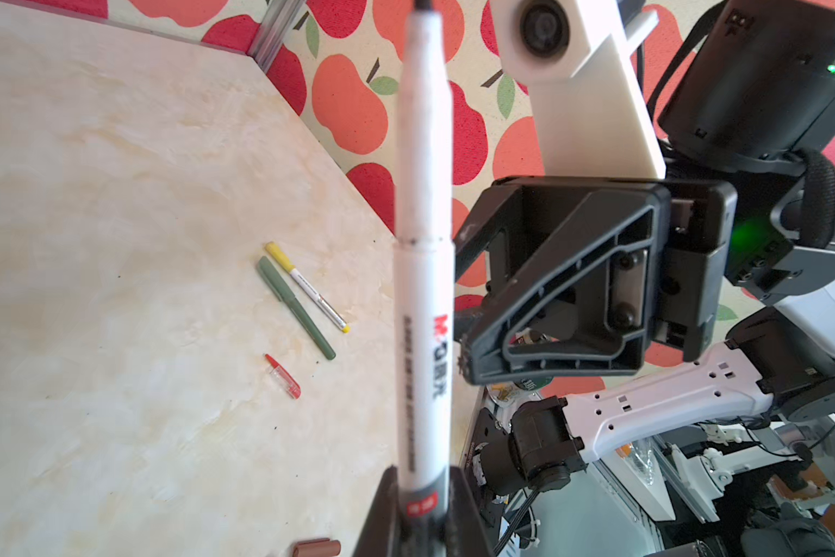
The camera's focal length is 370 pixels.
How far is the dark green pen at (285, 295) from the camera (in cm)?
41.5
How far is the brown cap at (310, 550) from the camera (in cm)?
31.0
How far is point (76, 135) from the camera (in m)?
0.357
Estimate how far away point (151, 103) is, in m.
0.449
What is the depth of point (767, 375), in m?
0.371
